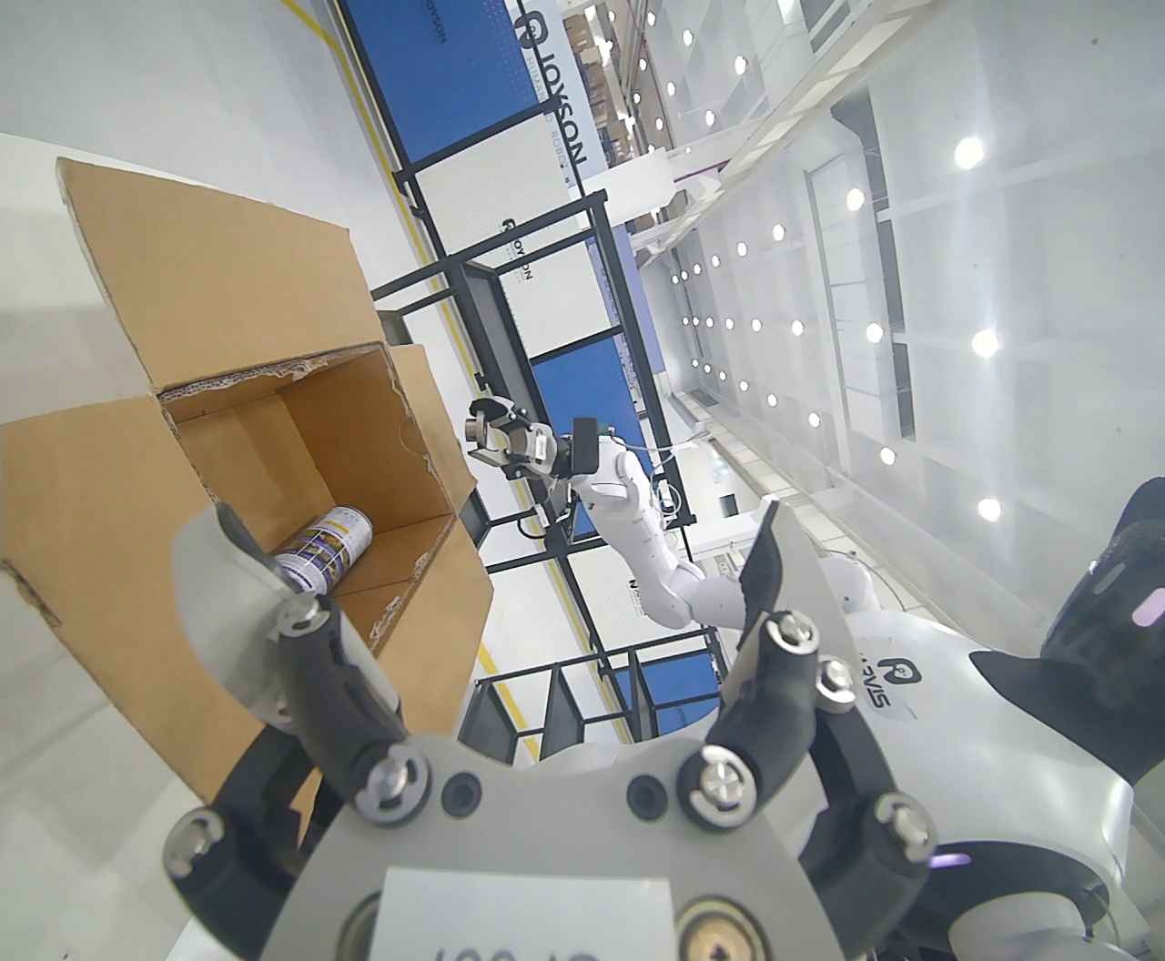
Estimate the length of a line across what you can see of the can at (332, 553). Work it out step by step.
Real size ≈ 6.4 cm
Opposite edges: (305, 527), (348, 569)
Size in pixels = sqrt((348 - 305)^2 + (569 - 527)^2) = 60 px
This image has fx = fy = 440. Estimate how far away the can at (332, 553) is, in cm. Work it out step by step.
Depth = focal length * real size / size in pixels = 440 * 6.4 / 60 = 46.9 cm
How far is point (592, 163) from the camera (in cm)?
283.9
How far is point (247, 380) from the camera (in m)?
0.307
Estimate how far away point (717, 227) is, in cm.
581.7
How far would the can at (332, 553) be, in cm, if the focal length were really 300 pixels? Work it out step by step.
Depth = focal length * real size / size in pixels = 300 * 6.4 / 60 = 32.0 cm
